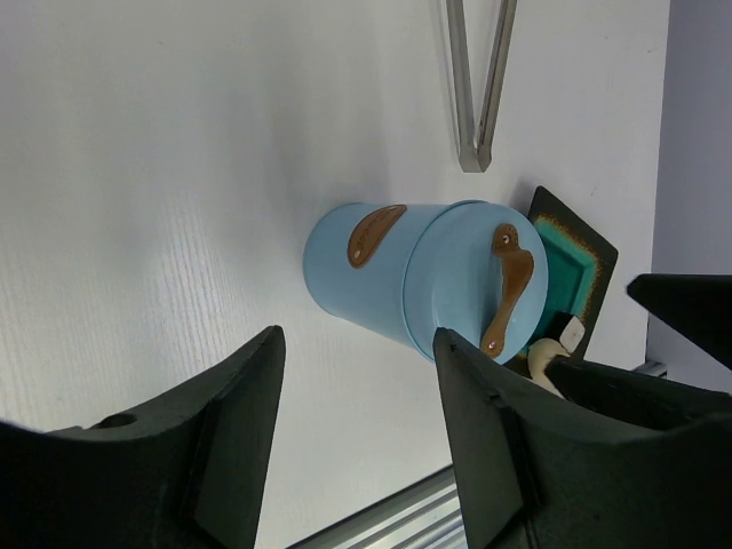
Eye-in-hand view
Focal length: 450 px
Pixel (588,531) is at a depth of six centimetres.
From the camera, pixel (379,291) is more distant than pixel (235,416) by twenty centimetres.
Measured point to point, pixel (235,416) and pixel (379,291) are twenty centimetres apart.
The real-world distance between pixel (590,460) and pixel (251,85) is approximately thirty-five centimetres.
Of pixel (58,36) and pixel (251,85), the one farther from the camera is pixel (251,85).
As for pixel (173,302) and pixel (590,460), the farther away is pixel (173,302).
